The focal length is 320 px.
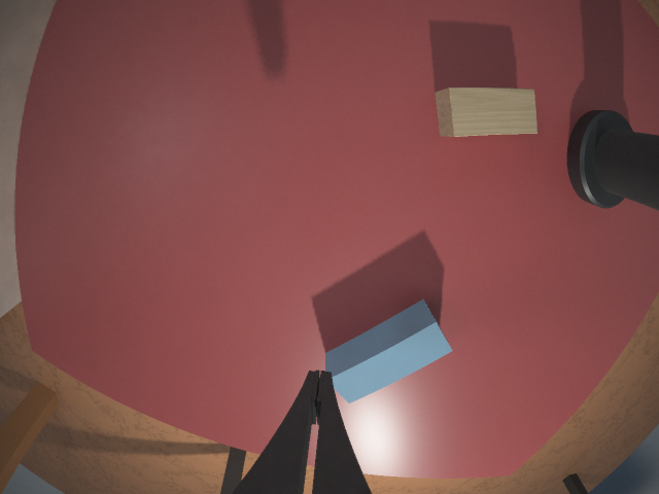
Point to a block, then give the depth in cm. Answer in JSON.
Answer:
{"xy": [386, 353], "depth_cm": 23.1}

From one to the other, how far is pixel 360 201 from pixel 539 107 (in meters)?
0.166

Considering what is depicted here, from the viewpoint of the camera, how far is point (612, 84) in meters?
0.183

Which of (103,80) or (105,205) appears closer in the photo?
(103,80)

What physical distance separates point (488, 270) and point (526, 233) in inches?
1.86

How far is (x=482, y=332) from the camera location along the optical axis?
0.270 metres

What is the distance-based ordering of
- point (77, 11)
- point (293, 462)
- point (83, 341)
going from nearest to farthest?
point (293, 462) → point (77, 11) → point (83, 341)

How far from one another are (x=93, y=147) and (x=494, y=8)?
338mm

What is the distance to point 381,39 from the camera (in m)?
0.185

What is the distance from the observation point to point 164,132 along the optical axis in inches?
8.08

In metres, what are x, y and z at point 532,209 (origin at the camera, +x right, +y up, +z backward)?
(0.170, 0.032, -0.228)

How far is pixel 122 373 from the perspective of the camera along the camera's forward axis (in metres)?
0.288

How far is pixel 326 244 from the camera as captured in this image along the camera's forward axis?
0.778 feet

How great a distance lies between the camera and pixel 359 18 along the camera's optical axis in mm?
179

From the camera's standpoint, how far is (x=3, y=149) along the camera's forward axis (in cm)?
24.2

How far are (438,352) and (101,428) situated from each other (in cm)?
224.8

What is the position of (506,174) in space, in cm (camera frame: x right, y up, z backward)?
(13.7, 5.7, -21.8)

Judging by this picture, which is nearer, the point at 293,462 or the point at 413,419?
the point at 293,462
